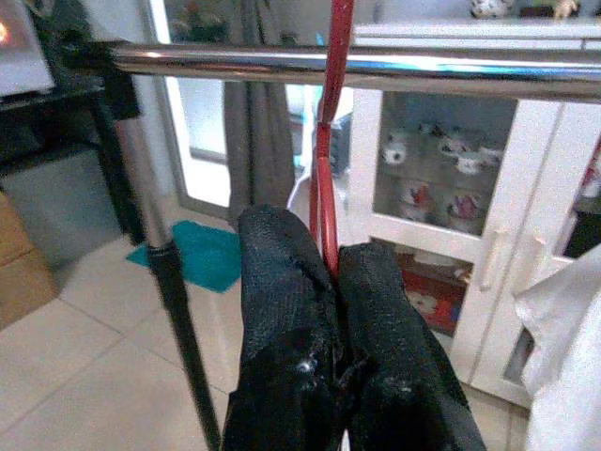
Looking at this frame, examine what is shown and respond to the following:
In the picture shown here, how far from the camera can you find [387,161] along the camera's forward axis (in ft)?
2.72

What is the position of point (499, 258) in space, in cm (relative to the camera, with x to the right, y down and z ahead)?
(40.4, 7.5, 74.7)

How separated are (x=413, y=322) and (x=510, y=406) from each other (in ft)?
3.49

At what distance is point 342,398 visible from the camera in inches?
2.40

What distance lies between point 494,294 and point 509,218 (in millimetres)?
180

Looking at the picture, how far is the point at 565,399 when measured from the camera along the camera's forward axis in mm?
341

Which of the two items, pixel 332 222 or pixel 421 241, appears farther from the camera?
pixel 421 241

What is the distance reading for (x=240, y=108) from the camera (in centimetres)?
117.5

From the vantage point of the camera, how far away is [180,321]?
39.6 cm

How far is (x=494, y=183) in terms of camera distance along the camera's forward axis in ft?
2.55

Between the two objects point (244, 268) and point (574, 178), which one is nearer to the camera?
point (244, 268)

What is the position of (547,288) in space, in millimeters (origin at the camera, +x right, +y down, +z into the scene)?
(245, 66, 365)

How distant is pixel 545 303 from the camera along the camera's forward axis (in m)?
0.36

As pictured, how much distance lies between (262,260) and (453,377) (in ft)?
0.13

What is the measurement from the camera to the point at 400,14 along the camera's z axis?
1.00m

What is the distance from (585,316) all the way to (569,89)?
25.6cm
